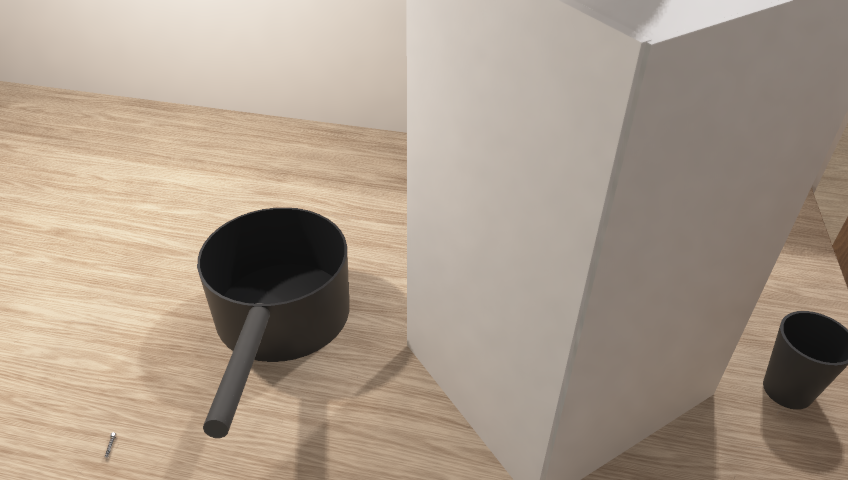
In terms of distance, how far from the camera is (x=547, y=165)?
463 mm

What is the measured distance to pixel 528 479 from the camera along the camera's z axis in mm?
657

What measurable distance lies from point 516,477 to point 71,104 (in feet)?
3.347

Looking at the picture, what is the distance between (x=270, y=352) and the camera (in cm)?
78.3

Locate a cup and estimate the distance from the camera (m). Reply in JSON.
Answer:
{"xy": [801, 372], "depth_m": 0.711}

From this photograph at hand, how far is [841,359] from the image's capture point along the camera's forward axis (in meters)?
0.726

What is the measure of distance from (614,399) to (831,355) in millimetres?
298

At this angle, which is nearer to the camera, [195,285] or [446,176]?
[446,176]

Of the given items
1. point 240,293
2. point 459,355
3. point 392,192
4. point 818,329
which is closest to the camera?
point 459,355

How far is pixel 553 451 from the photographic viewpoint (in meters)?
0.606

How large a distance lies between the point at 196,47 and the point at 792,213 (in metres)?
0.942

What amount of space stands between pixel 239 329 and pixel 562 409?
0.377 meters

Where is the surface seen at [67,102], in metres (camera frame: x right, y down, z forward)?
(-0.636, -0.245, 1.233)

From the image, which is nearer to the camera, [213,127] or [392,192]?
[392,192]

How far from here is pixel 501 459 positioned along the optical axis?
69.5cm

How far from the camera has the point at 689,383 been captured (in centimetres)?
70.2

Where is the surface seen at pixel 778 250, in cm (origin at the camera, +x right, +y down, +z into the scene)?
(32.1, 1.0, 62.6)

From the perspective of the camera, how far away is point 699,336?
0.641 meters
